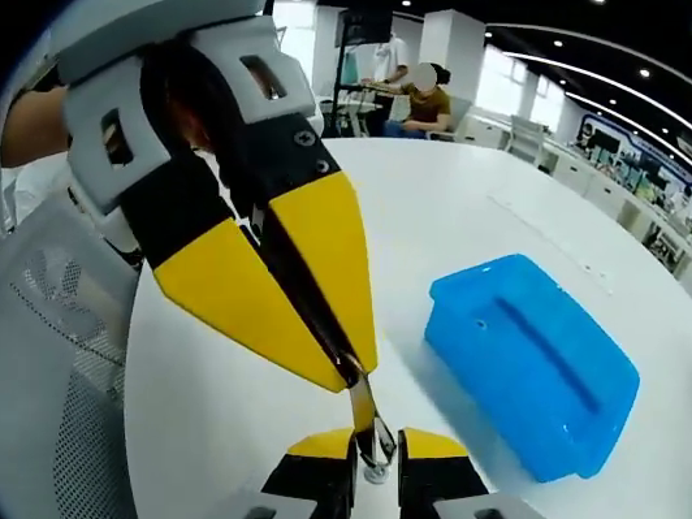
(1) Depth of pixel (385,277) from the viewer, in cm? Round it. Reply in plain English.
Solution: Looking through the camera, pixel (385,277) is about 26 cm away.
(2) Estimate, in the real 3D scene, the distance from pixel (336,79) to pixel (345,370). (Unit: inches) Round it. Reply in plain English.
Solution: In the real scene, pixel (336,79) and pixel (345,370) are separated by 79 in, point to point.
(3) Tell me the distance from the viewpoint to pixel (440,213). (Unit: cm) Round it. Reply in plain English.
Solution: Pixel (440,213) has a depth from the camera of 39 cm.
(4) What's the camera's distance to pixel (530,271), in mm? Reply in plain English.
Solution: Pixel (530,271) appears at a camera distance of 212 mm.
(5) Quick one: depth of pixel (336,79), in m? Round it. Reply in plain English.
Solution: The distance from the camera to pixel (336,79) is 1.62 m.
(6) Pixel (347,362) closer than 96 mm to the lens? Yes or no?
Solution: Yes.
